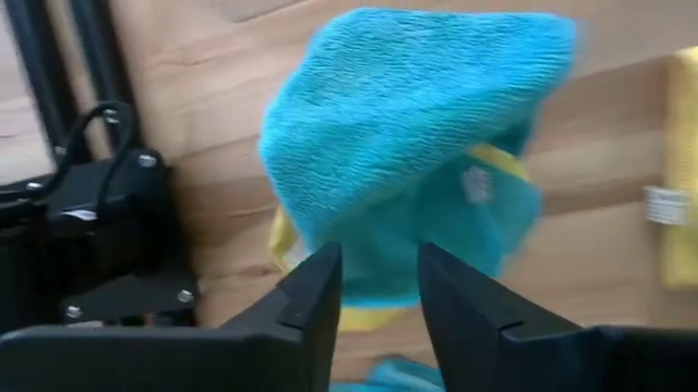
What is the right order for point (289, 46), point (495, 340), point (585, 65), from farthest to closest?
point (289, 46), point (585, 65), point (495, 340)

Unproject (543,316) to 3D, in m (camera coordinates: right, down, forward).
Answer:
(0.034, 0.021, 0.063)

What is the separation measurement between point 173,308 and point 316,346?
0.256 m

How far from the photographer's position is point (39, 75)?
0.884 ft

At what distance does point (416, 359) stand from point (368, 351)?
0.124 feet

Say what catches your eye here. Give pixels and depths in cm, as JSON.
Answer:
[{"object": "blue towel", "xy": [409, 120], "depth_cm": 15.2}]

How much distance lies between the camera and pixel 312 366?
0.063 m

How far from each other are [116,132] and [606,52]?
35.0cm

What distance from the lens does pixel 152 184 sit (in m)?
0.262

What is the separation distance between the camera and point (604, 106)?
8.75 inches

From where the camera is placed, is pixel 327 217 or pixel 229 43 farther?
pixel 229 43

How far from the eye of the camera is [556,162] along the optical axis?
23.3 cm

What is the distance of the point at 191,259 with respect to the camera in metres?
0.291

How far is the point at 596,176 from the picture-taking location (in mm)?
230

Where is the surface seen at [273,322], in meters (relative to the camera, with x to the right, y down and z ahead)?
(-0.013, 0.021, 0.060)

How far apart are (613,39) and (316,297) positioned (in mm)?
253

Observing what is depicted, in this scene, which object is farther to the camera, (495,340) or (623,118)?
(623,118)

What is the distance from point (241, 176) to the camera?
0.275 meters
